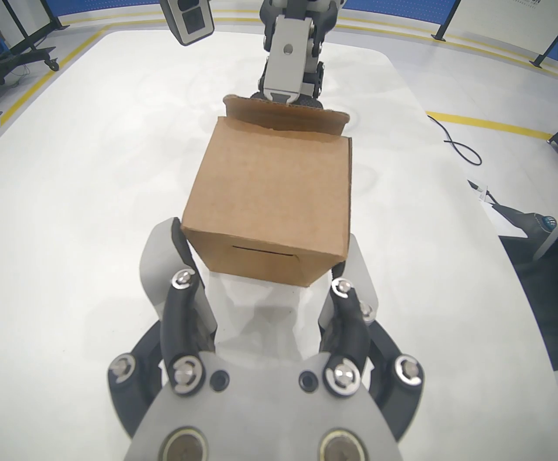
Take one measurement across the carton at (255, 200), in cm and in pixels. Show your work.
Real size ≈ 8.1 cm
Edge pixels: (191, 189), (350, 216)
Size in the image = sqrt((350 - 191)^2 + (216 - 189)^2) = 161 px
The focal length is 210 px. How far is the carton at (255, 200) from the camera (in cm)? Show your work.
Depth = focal length * real size / size in the image = 210 * 8.1 / 161 = 10.6 cm
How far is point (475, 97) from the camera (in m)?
1.540
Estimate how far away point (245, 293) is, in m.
0.159
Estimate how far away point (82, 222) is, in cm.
18.1
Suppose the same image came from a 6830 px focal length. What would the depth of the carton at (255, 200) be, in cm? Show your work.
Depth = focal length * real size / size in the image = 6830 * 8.1 / 161 = 343.6 cm
